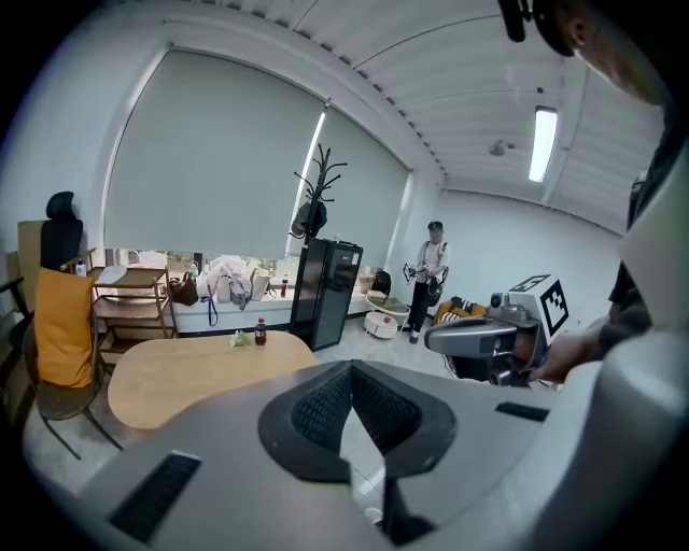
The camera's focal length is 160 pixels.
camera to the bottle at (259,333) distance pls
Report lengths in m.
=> 0.77 m.
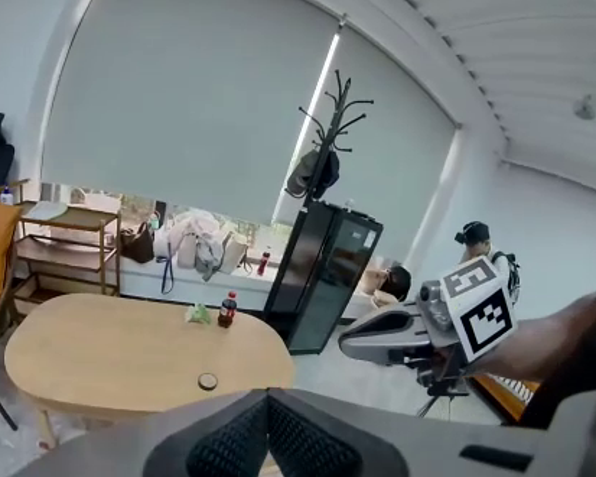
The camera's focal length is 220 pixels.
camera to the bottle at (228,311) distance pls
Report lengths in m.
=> 0.77 m.
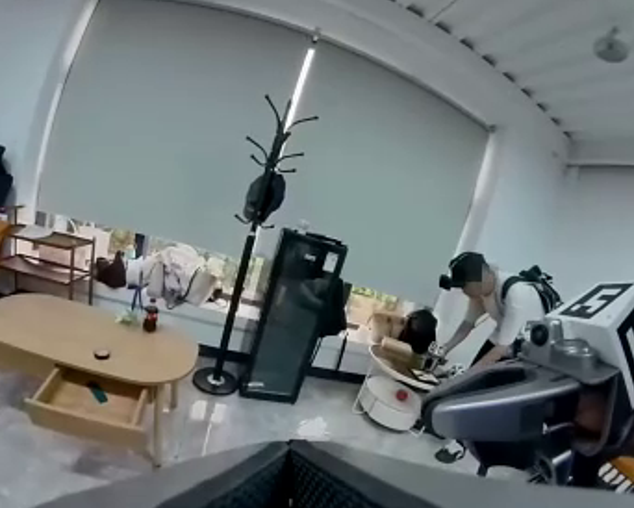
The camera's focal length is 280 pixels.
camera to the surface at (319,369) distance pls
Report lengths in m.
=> 2.05 m.
